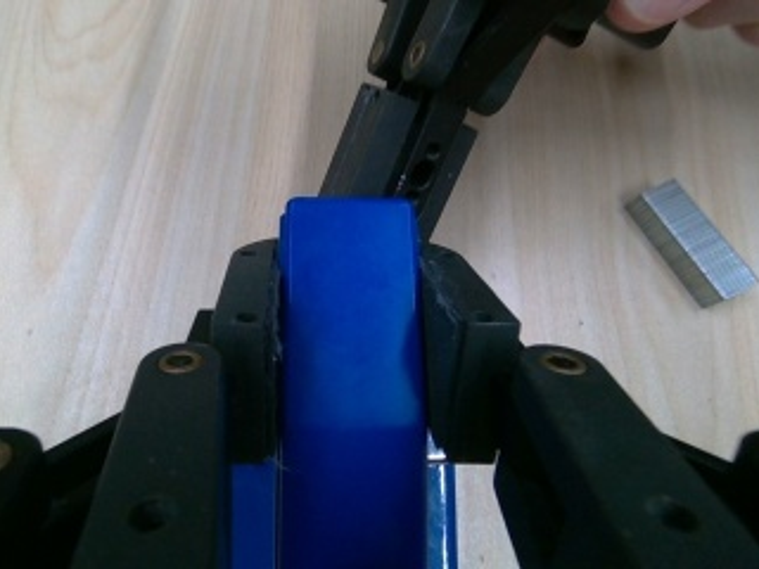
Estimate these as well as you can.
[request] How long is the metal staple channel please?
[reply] 3.5 centimeters
